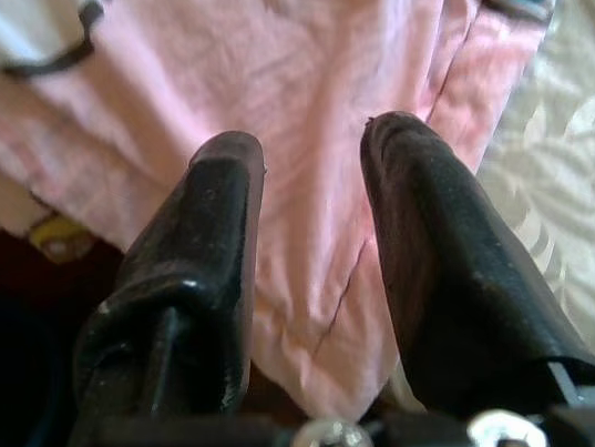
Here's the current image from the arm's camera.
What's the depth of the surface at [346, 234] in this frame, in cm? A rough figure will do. about 25 centimeters
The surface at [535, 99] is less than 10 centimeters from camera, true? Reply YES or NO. NO
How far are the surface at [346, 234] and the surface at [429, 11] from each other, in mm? about 146 millimeters
